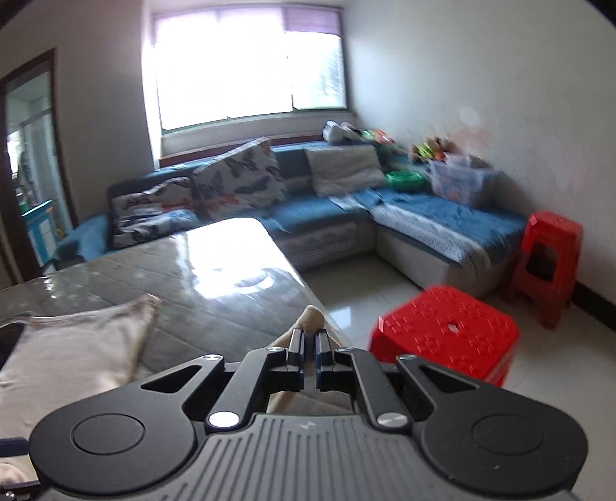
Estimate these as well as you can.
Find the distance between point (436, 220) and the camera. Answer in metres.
1.37
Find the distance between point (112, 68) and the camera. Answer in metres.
1.33
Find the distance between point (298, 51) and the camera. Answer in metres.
2.33
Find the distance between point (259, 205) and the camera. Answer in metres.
1.88
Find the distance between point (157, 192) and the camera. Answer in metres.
1.70
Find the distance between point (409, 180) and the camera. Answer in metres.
1.81
